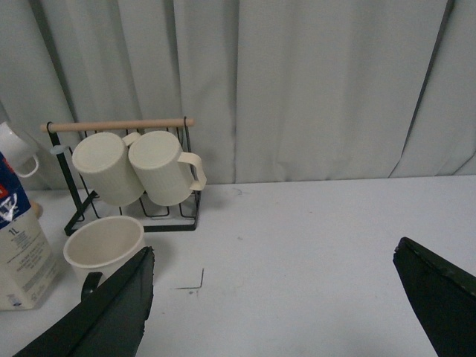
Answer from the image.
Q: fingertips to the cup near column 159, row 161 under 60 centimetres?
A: yes
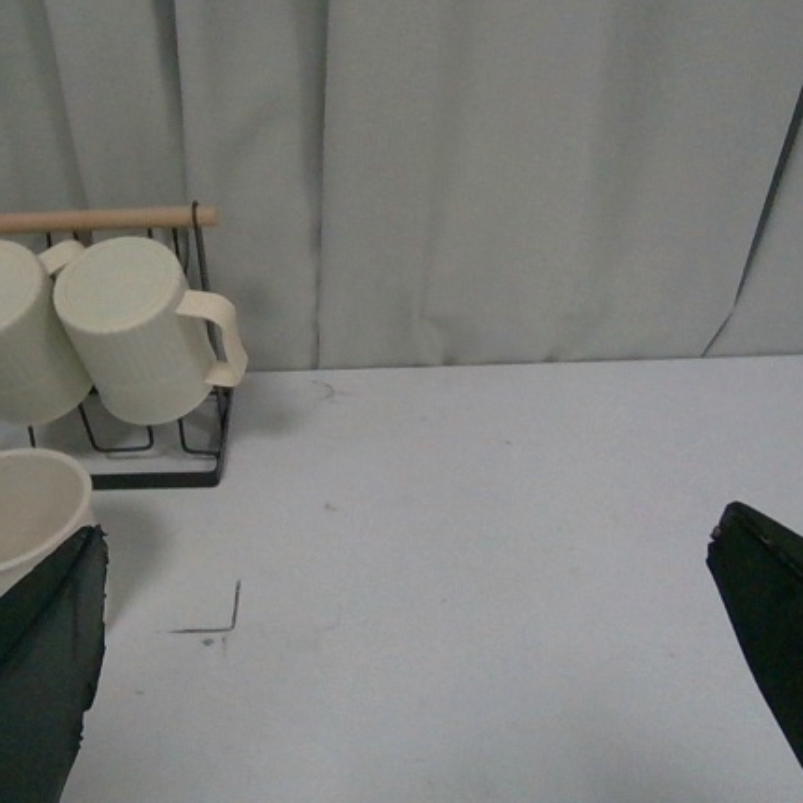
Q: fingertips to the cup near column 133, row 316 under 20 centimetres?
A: no
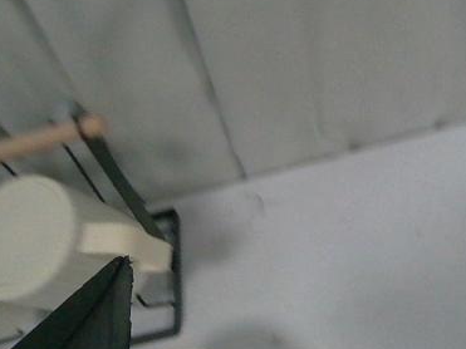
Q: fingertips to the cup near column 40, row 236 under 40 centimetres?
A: yes
